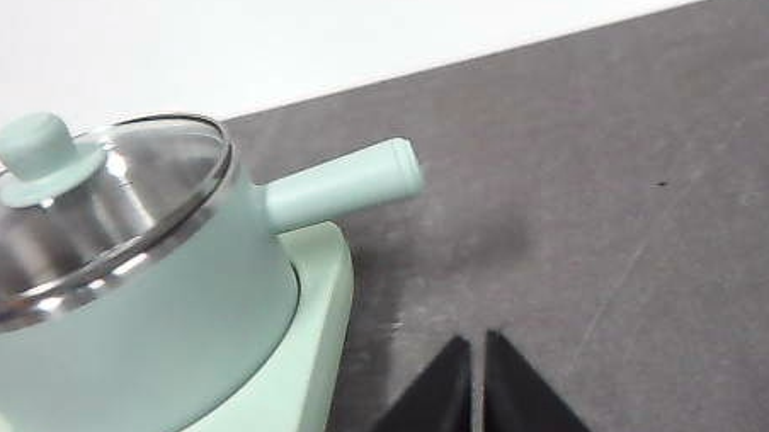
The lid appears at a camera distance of 0.351 m.
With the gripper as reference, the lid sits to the left.
